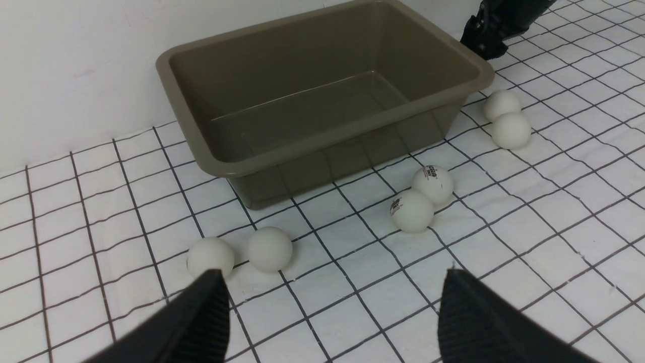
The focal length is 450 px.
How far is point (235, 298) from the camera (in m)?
0.386
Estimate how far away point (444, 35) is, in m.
0.491
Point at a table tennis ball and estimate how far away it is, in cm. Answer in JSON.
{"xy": [410, 208], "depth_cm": 40.6}
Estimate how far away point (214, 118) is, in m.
0.541
